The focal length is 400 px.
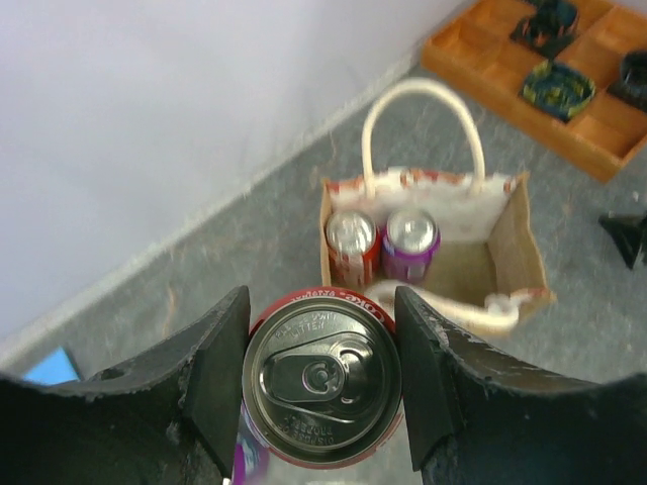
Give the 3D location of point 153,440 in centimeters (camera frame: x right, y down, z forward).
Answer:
(-2.9, 3.3, 6.5)

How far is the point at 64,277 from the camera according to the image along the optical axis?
508mm

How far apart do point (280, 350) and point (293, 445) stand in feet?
0.097

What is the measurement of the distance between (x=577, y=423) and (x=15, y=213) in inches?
20.07

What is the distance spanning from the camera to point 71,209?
0.440m

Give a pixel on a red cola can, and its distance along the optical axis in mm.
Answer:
[324,374], 126 mm

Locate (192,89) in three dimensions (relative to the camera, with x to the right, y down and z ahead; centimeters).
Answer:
(-15.0, -16.7, 42.9)

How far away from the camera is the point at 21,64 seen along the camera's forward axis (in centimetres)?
32.0

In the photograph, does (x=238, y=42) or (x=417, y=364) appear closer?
(x=417, y=364)

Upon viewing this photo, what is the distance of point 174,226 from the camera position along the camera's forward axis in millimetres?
567

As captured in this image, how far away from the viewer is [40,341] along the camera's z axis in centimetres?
54.0

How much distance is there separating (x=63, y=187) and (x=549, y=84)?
0.647 metres

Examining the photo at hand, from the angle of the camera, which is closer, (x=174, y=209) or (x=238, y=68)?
(x=238, y=68)

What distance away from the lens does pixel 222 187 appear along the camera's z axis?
57.2 centimetres

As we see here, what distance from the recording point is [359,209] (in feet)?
1.509

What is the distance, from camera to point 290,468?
446 mm

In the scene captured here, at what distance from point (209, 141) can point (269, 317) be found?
1.353 feet

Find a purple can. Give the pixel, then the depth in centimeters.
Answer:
(410, 232), 42.4 centimeters

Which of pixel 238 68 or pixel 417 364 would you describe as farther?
pixel 238 68
